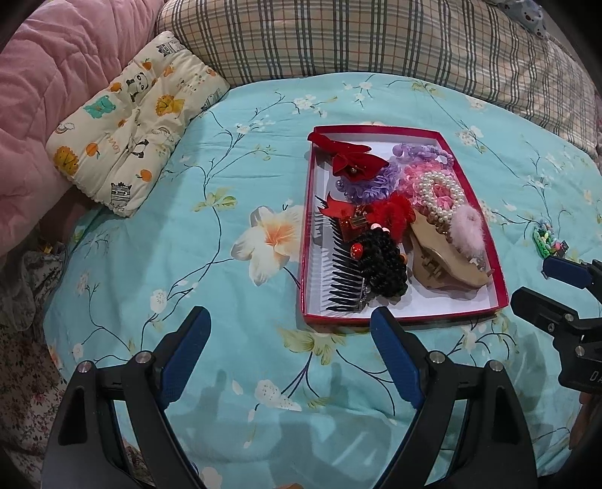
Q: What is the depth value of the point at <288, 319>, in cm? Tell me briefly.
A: From the viewpoint of this photo, the point at <288, 319> is 20.4 centimeters away.
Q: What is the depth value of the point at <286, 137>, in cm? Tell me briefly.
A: From the viewpoint of this photo, the point at <286, 137> is 36.2 centimeters away.
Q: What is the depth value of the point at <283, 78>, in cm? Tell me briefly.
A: From the viewpoint of this photo, the point at <283, 78> is 45.0 centimeters away.
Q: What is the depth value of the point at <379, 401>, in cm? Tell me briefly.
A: From the viewpoint of this photo, the point at <379, 401> is 15.0 centimeters away.
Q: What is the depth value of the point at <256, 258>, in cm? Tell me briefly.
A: From the viewpoint of this photo, the point at <256, 258> is 25.0 centimeters away.
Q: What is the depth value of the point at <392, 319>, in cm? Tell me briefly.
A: From the viewpoint of this photo, the point at <392, 319> is 9.7 centimeters away.
